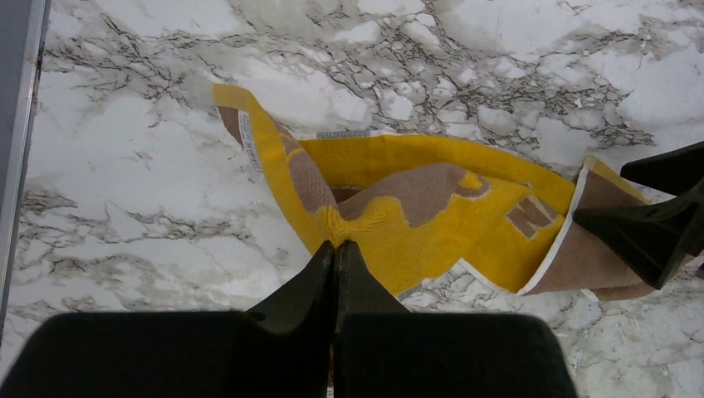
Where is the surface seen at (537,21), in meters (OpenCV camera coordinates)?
(0.167, -0.167, 0.327)

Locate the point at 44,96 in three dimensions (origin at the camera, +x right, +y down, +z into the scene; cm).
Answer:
(-24.8, -8.6, 28.5)

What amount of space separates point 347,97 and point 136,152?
182 mm

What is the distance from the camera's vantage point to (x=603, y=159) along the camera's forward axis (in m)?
0.342

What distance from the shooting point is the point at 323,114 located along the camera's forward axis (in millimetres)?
310

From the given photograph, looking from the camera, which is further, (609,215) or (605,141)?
(605,141)

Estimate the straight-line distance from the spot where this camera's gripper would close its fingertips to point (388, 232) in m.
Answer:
0.047

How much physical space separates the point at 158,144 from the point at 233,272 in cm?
12.3

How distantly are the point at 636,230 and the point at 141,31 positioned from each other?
0.411 m

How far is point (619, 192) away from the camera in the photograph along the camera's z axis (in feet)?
1.092

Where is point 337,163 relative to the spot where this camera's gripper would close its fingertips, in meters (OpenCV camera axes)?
(-0.008, -0.052, 0.158)

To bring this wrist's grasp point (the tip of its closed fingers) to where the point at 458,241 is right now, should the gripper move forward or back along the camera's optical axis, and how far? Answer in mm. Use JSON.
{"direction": "forward", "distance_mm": 123}

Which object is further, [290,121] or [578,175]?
[578,175]

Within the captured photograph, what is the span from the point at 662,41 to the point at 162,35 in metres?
0.455

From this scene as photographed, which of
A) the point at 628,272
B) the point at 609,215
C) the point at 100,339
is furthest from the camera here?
the point at 628,272

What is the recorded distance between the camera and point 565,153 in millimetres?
338

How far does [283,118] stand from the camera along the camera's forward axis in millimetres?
307

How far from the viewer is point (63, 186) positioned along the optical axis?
0.290 m

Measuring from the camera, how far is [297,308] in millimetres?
78

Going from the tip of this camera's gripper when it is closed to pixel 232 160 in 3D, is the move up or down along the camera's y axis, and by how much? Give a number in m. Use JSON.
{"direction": "up", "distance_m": 0.055}

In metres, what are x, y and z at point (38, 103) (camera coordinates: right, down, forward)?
(-0.253, -0.080, 0.285)

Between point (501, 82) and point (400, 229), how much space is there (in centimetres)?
20.9

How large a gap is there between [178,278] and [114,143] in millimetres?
123

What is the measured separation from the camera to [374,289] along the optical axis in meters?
0.092

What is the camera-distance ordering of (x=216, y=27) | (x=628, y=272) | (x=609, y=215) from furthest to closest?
(x=628, y=272)
(x=216, y=27)
(x=609, y=215)

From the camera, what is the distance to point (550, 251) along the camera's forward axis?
0.306 meters
